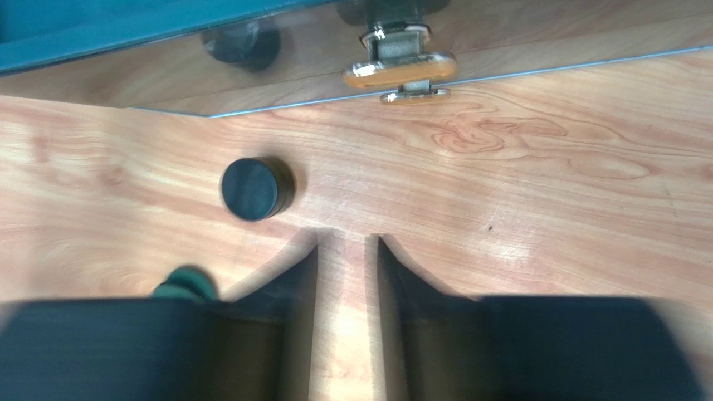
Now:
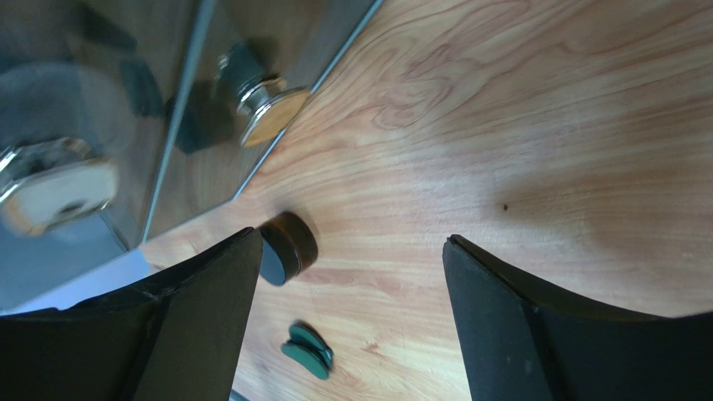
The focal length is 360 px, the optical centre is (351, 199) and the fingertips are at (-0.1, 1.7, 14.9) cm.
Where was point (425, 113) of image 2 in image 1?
[476, 152]
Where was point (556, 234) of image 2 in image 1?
[510, 252]
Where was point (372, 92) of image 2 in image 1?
[447, 118]
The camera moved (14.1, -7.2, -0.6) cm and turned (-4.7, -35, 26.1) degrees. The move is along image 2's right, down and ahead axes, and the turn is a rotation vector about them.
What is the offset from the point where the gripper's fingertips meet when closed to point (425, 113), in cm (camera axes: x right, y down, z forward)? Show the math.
Same point in image 1: (476, 152)
Lens distortion: small
Without the rotation = (476, 152) rotated by (4.7, 35, -26.1) degrees = (769, -64)
Disparity in x = 769 - 425 = 344 px
Pixels from centre = 769 - 351 = 418 px
Depth = (focal length · move right - pixels from centre · move ahead) / disparity = (360 · 14.1 - 418 · (-0.6)) / 344 = (5076 - (-250.8)) / 344 = 5326.8 / 344 = 15.5 cm
Right of the camera = (x - centre x) · depth / focal length = (425 - 351) · 15.5 / 360 = 3.2 cm
Down from the camera = (y - centre y) · depth / focal length = (113 - 199) · 15.5 / 360 = -3.7 cm
Offset = (right, down, depth) - fingertips = (3.2, -3.7, 15.5) - (-0.1, 1.7, 14.9) = (3.3, -5.4, 0.6) cm
Would closing now pinch that exact spot? no
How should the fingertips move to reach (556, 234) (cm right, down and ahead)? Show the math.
Same point in image 1: (510, 252)
Lens distortion: small
Without the rotation = (510, 252) rotated by (4.7, 35, -26.1) degrees = (943, 40)
Disparity in x = 943 - 556 = 387 px
Pixels from centre = 943 - 351 = 592 px
Depth = (focal length · move right - pixels from centre · move ahead) / disparity = (360 · 14.1 - 592 · (-0.6)) / 387 = (5076 - (-355.2)) / 387 = 5431.2 / 387 = 14.0 cm
Right of the camera = (x - centre x) · depth / focal length = (556 - 351) · 14.0 / 360 = 8.0 cm
Down from the camera = (y - centre y) · depth / focal length = (234 - 199) · 14.0 / 360 = 1.4 cm
Offset = (right, down, depth) - fingertips = (8.0, 1.4, 14.0) - (-0.1, 1.7, 14.9) = (8.1, -0.3, -0.9) cm
Would closing now pinch that exact spot? no
